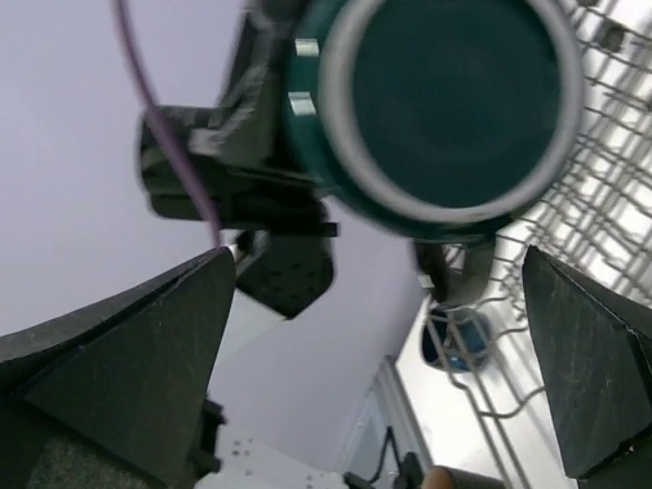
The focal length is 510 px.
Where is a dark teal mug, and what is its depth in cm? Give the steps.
Pixel: (434, 87)
Edge pixels: (304, 18), (570, 151)
Span in the image = sqrt((570 - 304)^2 + (151 - 18)^2) = 297 px
Physical span: about 7.9 cm
Distance = focal length * physical span / span in the image = 510 * 7.9 / 297 = 13.6 cm
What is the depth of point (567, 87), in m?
0.139
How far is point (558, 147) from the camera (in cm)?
13.9
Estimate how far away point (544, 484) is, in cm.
49.3
